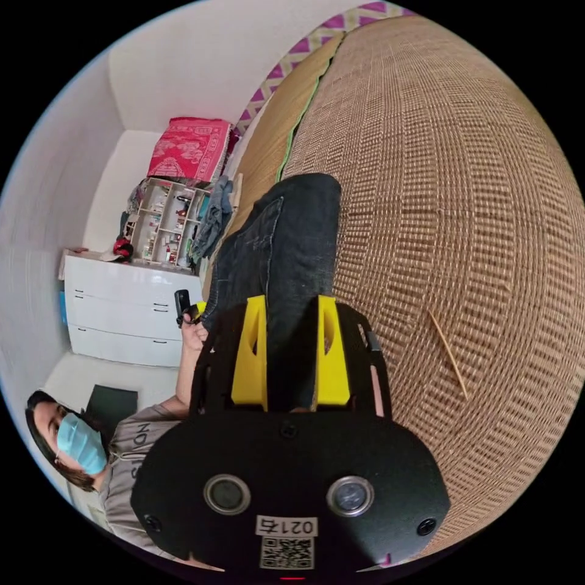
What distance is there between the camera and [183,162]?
2.19 metres
